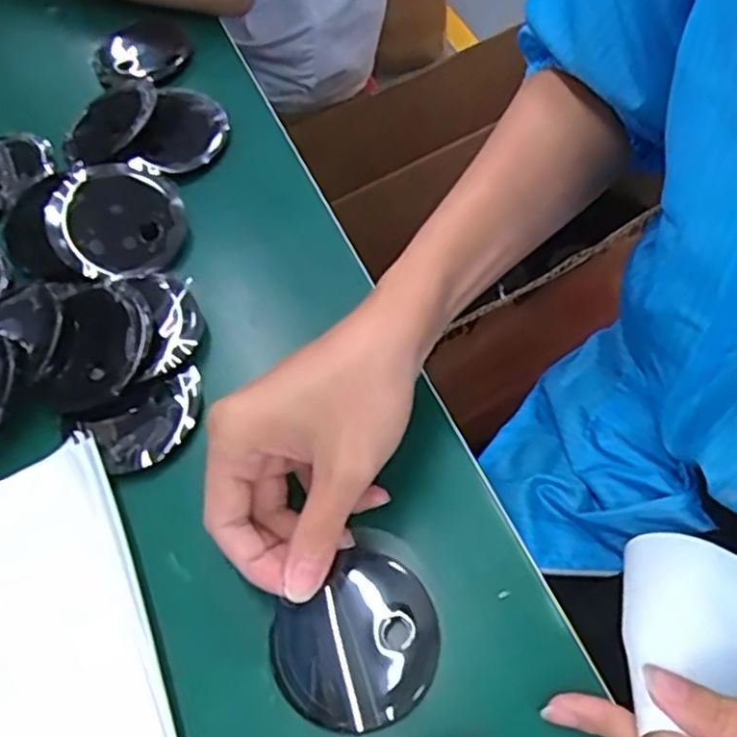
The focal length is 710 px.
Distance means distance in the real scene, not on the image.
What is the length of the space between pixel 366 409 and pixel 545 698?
0.153 meters

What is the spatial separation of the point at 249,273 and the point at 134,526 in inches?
7.26

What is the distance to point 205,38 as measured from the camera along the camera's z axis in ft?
1.964

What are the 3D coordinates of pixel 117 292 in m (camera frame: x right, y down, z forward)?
(-0.149, -0.045, 0.430)

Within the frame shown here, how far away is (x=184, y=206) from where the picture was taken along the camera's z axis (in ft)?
1.600

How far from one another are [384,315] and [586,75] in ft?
0.564

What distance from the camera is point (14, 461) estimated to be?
0.408m

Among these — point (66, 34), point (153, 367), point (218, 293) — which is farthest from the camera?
point (66, 34)

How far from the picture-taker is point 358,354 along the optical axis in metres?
0.321

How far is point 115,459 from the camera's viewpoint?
402mm

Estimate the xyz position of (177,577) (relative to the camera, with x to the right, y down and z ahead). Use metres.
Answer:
(-0.098, 0.108, 0.375)

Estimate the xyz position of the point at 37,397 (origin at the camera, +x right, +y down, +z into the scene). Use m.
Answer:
(-0.188, 0.017, 0.413)

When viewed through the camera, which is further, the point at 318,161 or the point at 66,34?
the point at 318,161

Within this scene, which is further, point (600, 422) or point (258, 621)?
point (600, 422)

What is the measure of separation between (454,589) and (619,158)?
0.831ft

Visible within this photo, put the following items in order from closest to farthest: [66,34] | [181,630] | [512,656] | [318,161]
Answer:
[512,656] < [181,630] < [66,34] < [318,161]

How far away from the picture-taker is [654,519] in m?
0.443

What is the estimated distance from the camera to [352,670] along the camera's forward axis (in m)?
0.332

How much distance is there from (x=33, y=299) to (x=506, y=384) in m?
0.486

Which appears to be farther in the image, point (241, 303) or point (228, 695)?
point (241, 303)

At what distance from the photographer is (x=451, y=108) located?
90.2 centimetres

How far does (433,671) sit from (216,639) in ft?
0.356

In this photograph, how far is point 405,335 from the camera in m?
0.325
